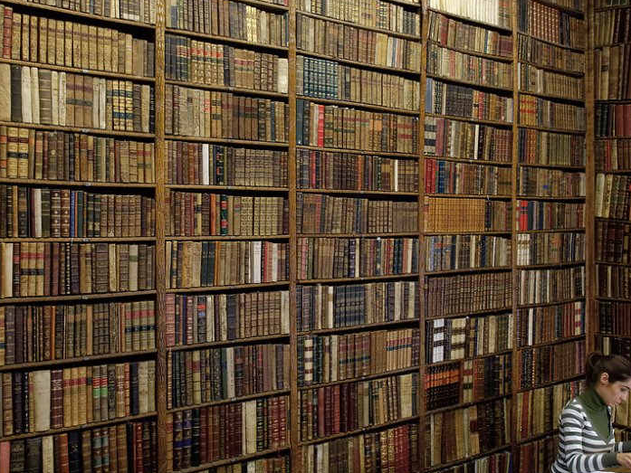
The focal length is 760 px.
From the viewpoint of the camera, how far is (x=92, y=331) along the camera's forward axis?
9.96ft

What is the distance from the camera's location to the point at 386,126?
3.96m

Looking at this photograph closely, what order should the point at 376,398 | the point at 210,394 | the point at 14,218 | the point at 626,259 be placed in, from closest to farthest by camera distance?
the point at 14,218
the point at 210,394
the point at 376,398
the point at 626,259

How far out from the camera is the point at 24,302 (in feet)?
9.60

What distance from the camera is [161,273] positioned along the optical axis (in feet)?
10.5

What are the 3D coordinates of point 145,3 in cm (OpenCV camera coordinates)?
(-71, -98, 316)

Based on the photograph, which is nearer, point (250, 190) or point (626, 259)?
point (250, 190)

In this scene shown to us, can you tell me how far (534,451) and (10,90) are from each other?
12.0ft

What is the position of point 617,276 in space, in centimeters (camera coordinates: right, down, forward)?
(195, 26, 497)

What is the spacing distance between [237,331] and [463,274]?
5.17 ft

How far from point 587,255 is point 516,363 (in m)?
0.97

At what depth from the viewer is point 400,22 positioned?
4.03 m

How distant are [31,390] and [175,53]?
1.48 metres

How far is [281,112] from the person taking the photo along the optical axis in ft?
11.6

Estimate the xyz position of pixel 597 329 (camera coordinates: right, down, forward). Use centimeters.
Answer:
(185, 61, 508)

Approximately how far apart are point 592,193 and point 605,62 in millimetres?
855

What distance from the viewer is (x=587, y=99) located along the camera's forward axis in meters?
5.05

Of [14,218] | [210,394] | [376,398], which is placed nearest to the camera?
[14,218]

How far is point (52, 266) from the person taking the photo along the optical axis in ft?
9.61

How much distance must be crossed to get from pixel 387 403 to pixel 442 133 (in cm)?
149

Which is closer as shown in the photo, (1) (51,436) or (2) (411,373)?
(1) (51,436)

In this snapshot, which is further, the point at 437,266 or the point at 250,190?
the point at 437,266

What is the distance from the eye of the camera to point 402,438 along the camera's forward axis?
13.3 feet
